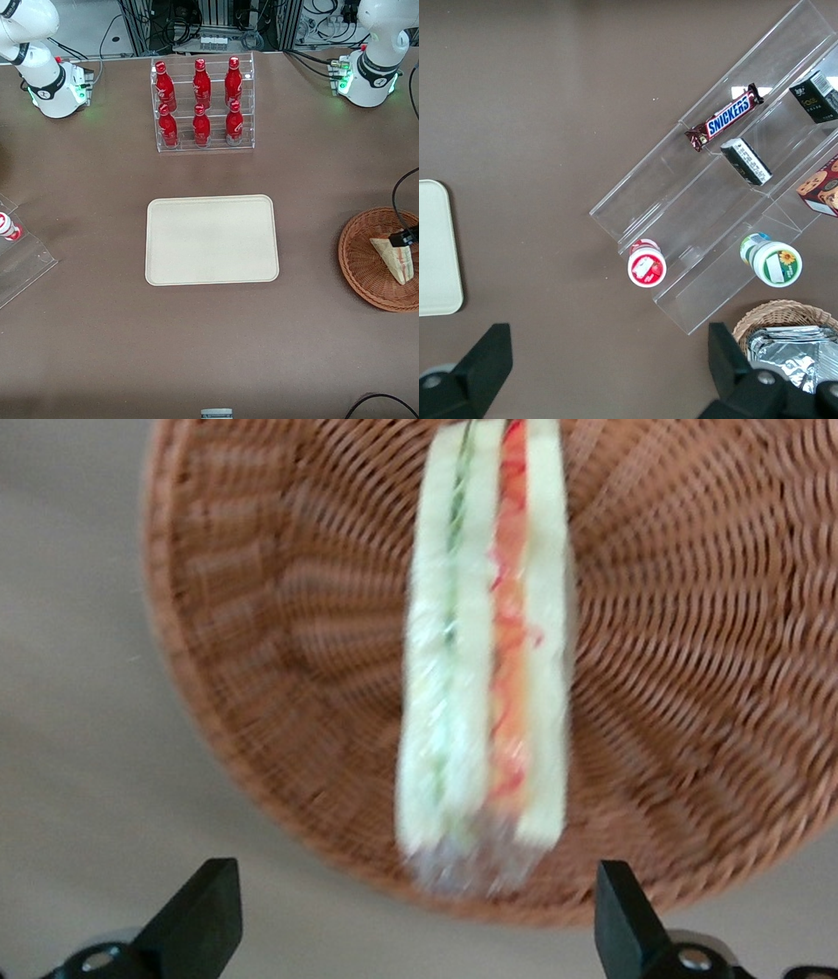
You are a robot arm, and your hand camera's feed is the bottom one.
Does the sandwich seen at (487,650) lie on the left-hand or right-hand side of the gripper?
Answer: Should be right.
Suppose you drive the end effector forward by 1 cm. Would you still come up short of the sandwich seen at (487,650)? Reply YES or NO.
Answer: YES
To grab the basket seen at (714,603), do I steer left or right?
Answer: From what I can see, right.
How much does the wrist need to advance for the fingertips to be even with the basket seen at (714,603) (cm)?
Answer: About 10.0 cm along the axis.
